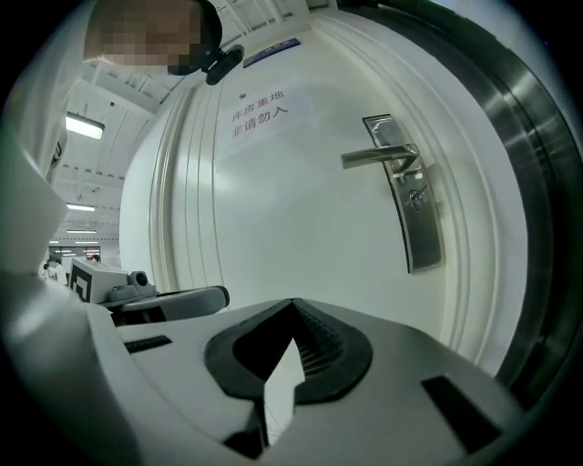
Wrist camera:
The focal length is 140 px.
A string stretched from the point at 299,135 to the point at 205,204 would measure 330 mm.
The scene depth at the point at 247,181 is 325 mm.
Going straight from the point at 278,172 to the point at 390,288 covers 331 mm.
The 3D distance between the point at 318,116 and the point at 247,181 comes to 239 mm.
The distance from the camera to the point at 318,116 is 268 mm.
